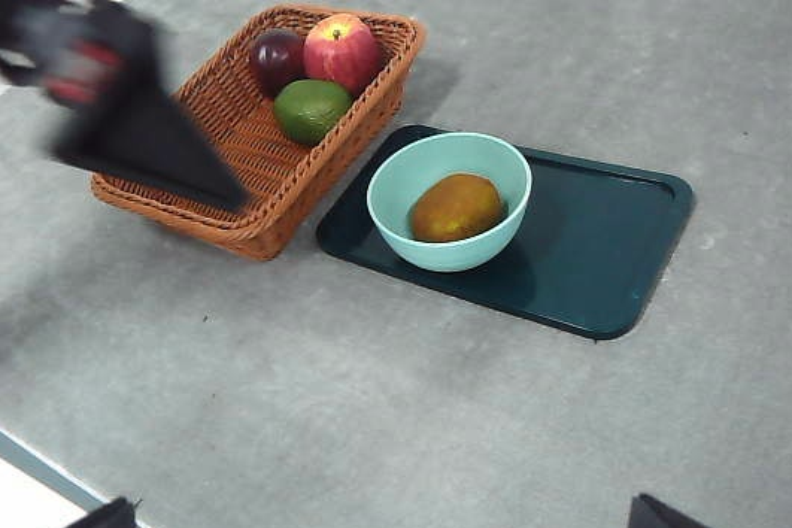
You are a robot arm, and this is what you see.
Hmm, which would you say is smaller in real life, the orange-brown fruit @ x=457, y=206 or the mint-teal bowl @ x=398, y=209?
=> orange-brown fruit
Answer right or left: where is the plate @ x=610, y=255 relative to the orange-brown fruit @ x=457, y=206 in the photo?
=> right
With the mint-teal bowl @ x=398, y=209 as the reference, is the plate @ x=610, y=255 to its left or right in the image?
=> right
